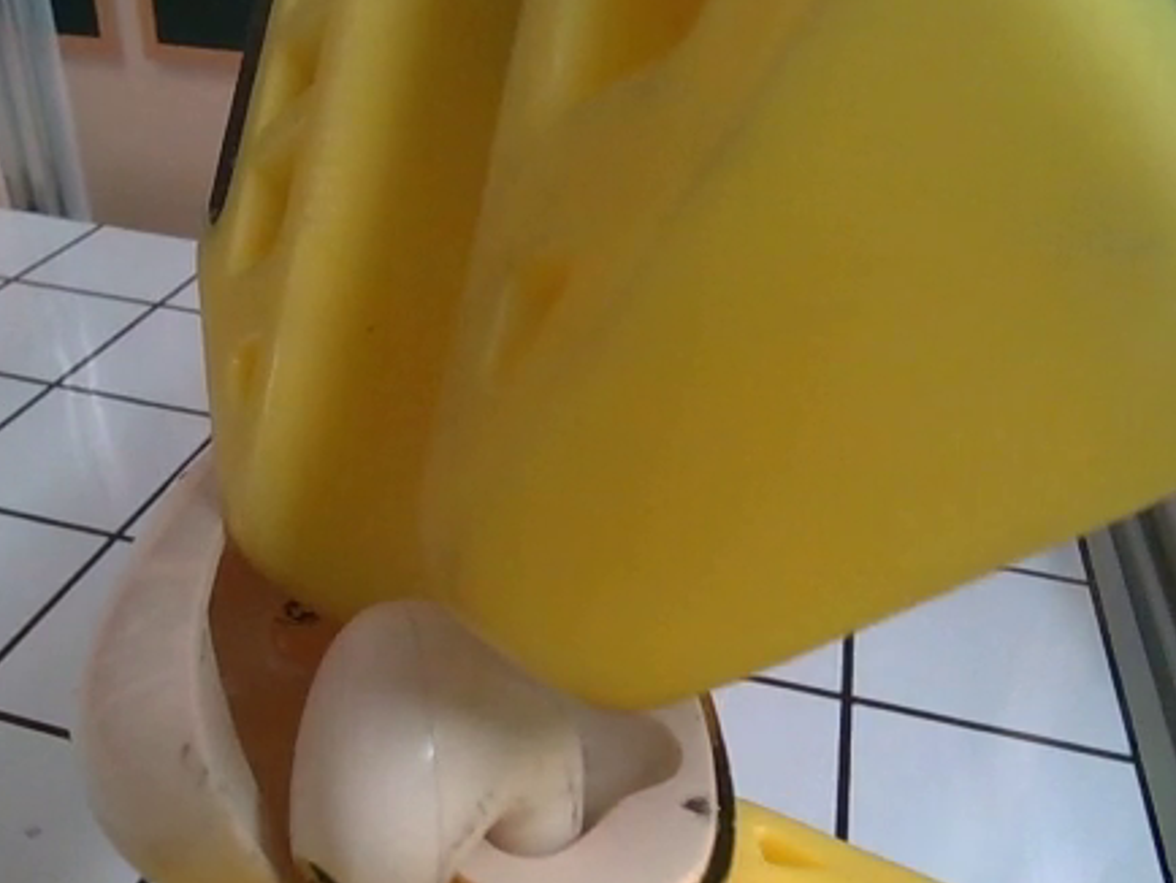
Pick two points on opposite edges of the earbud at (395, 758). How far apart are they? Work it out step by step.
Physical size ≈ 1.6 cm
Endpoints: (310, 694), (525, 855)
Size in pixels = √((525 - 310)² + (855 - 694)²) = 269 px
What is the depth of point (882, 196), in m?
0.037
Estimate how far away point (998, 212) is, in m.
0.037
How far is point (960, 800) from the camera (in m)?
0.353
